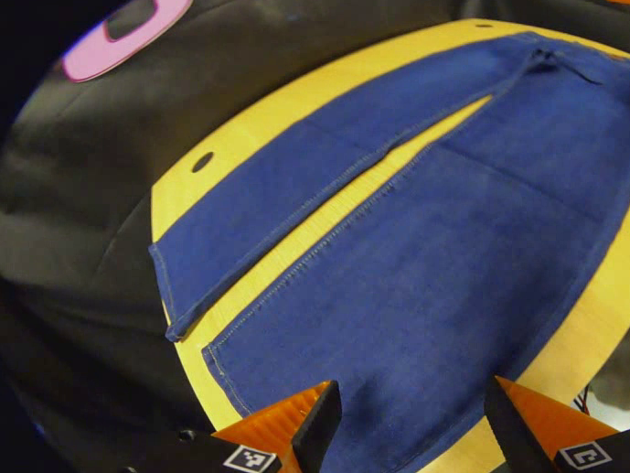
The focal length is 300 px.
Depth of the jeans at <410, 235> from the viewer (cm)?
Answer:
20.7 centimetres
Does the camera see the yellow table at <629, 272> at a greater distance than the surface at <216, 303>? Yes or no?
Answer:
no
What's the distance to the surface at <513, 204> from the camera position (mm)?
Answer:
182 millimetres
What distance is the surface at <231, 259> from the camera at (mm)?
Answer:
293 millimetres
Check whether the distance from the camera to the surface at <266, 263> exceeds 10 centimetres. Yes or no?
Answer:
yes
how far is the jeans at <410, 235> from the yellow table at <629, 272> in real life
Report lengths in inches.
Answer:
6.6 inches
